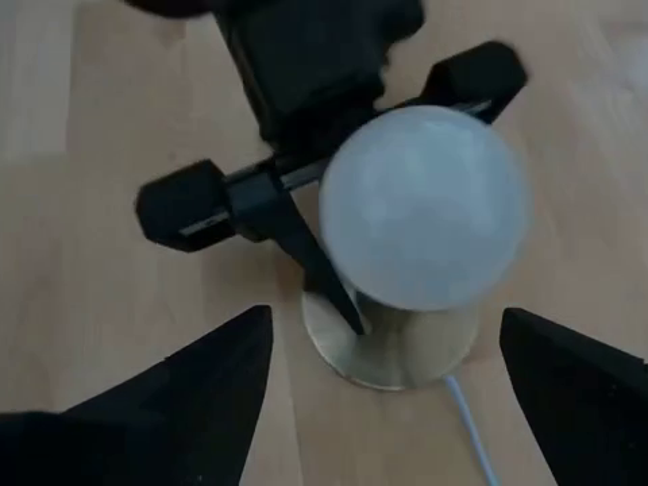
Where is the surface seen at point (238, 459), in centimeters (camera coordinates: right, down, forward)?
(-1.6, 4.1, 8.4)

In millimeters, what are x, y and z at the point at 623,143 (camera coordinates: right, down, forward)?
(200, -66, 282)

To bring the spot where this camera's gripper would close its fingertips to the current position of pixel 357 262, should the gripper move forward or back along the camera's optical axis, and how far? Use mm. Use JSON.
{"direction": "forward", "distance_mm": 23}

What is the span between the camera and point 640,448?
0.196 ft

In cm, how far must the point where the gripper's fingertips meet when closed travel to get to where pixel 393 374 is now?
14.6

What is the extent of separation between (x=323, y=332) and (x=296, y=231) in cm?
7.5

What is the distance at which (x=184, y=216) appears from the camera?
0.20 m

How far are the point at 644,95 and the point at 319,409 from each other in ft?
0.99

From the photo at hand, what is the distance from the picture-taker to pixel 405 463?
0.23 m

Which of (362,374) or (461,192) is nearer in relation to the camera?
(461,192)

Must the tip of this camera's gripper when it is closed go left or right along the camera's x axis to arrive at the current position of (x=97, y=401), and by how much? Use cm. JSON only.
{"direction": "left", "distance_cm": 4.8}

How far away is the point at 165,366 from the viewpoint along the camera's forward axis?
73 mm

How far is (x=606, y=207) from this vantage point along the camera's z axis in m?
0.27

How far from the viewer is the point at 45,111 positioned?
0.32m

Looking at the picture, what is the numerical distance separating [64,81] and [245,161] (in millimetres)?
154

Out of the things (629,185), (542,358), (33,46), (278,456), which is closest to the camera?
(542,358)

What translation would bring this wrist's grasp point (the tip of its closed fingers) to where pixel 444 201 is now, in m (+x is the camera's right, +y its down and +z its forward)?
(0.019, -0.031, 0.015)

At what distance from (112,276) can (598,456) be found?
0.27m

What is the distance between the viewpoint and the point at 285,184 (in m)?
0.21

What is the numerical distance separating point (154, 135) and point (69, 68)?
9.4 cm

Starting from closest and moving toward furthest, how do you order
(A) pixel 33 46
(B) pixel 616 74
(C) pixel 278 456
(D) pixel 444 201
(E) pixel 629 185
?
(D) pixel 444 201 < (C) pixel 278 456 < (E) pixel 629 185 < (B) pixel 616 74 < (A) pixel 33 46

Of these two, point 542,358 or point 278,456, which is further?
point 278,456

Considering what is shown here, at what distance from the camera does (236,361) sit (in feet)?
0.26

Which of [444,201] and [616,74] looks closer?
[444,201]

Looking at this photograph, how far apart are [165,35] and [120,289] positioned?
0.20 meters

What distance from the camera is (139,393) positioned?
64 mm

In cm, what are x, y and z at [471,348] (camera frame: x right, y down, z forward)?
(8.4, 6.0, 24.5)
